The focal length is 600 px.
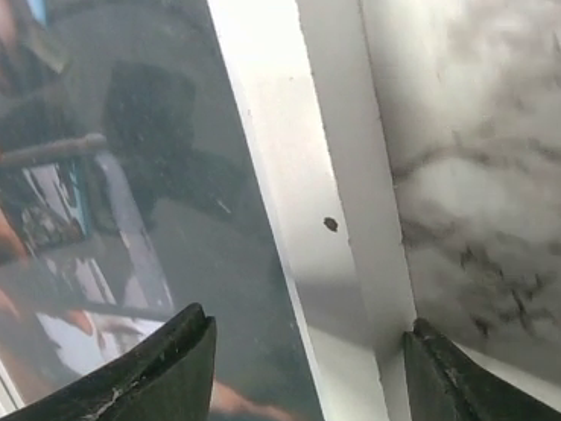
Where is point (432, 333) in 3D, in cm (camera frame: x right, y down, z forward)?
(3.2, 2.6, 12.3)

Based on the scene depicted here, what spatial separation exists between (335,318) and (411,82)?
0.199ft

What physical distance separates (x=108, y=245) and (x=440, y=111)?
0.501ft

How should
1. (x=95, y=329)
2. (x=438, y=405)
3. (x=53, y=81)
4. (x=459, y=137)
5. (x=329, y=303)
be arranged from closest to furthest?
(x=438, y=405)
(x=459, y=137)
(x=329, y=303)
(x=53, y=81)
(x=95, y=329)

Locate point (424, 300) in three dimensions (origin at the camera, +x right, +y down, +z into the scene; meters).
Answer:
(0.036, 0.022, 0.146)

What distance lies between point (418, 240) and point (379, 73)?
0.040 meters

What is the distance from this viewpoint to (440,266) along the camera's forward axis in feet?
0.456

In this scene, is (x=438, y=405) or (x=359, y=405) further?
(x=359, y=405)

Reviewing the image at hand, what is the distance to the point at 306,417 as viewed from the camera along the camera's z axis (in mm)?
199

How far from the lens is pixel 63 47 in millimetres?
197

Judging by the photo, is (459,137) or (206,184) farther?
(206,184)

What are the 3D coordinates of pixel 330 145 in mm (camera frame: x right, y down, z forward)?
(11, -14, 128)

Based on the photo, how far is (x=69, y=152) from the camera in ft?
0.731

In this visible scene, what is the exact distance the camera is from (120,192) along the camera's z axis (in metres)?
0.212

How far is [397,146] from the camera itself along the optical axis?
0.133 m

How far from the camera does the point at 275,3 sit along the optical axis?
12.3 centimetres

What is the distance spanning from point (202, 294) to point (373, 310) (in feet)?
0.268

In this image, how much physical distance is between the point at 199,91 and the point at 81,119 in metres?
0.063

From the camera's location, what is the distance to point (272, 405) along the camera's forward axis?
21.0 cm

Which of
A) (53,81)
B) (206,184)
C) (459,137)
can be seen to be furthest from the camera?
(53,81)

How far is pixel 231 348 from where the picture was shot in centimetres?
21.1

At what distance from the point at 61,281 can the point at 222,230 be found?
126 mm

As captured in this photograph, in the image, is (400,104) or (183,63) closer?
(400,104)
